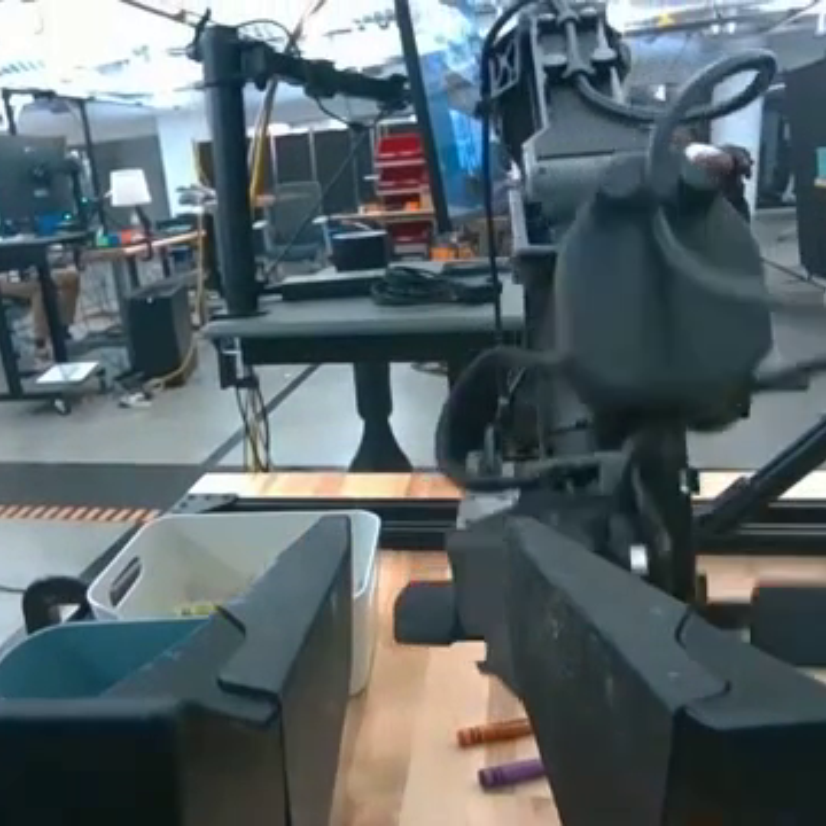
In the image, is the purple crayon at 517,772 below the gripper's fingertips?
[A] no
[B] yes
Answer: B
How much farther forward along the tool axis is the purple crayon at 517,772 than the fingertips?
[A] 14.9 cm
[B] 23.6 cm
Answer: B
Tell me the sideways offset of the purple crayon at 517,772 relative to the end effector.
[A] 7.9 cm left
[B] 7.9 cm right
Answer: B
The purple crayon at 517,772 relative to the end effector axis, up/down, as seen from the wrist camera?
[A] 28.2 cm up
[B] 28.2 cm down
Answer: B
